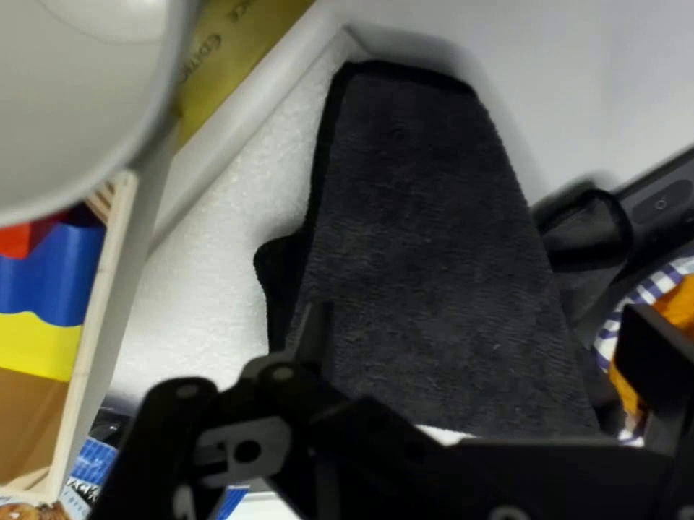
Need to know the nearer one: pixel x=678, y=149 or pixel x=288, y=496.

pixel x=288, y=496

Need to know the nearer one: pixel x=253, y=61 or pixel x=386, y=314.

pixel x=253, y=61

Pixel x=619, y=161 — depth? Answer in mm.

252 mm

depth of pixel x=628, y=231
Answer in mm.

246 mm

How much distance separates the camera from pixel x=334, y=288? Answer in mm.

222 mm

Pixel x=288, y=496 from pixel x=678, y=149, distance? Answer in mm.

246 mm

